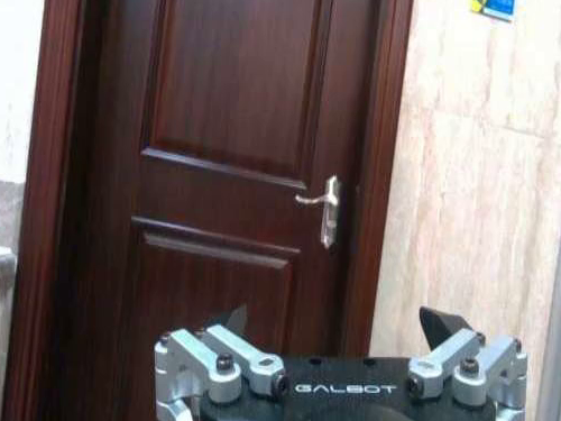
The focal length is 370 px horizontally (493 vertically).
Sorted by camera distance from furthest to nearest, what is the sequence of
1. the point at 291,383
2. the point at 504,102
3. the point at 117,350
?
the point at 117,350 → the point at 504,102 → the point at 291,383

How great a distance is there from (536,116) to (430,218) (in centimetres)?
35.6

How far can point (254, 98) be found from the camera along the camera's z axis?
0.98 meters

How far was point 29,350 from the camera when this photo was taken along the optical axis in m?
0.89

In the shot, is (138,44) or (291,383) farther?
(138,44)

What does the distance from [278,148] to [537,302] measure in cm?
76.2

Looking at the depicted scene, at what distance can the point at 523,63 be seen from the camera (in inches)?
35.19

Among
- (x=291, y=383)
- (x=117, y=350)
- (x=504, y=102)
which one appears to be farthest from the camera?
(x=117, y=350)

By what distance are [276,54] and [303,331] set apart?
0.57 meters

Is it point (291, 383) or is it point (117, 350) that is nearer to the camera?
point (291, 383)

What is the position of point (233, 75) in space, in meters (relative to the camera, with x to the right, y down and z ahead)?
(-0.121, -0.267, 0.973)

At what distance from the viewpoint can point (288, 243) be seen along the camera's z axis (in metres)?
1.01

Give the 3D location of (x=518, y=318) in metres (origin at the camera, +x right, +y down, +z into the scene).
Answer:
(0.635, 0.216, 0.922)

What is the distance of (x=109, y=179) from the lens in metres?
0.98

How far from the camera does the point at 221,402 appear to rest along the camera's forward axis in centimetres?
14.1

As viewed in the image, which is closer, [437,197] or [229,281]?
[437,197]

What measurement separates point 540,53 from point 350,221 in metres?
0.60

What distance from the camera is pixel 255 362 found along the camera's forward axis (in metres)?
0.15

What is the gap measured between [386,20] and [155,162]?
2.128 feet

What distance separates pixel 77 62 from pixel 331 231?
0.68 metres

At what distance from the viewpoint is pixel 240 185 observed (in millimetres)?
994

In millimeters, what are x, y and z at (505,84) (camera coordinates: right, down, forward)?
(588, -247, 896)

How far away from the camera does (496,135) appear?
90.2 cm
